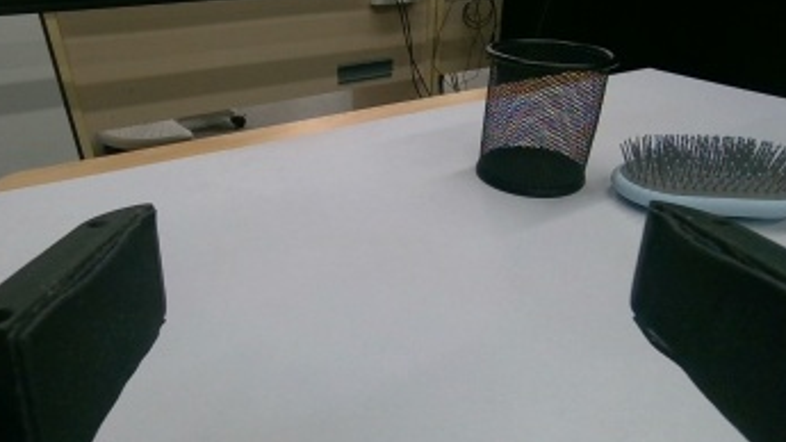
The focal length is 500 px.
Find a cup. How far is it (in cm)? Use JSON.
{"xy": [547, 71], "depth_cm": 32.1}
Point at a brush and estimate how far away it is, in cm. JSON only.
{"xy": [734, 176], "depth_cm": 34.3}
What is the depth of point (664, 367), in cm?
21.8
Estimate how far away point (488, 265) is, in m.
0.290
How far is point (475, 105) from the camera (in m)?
0.560
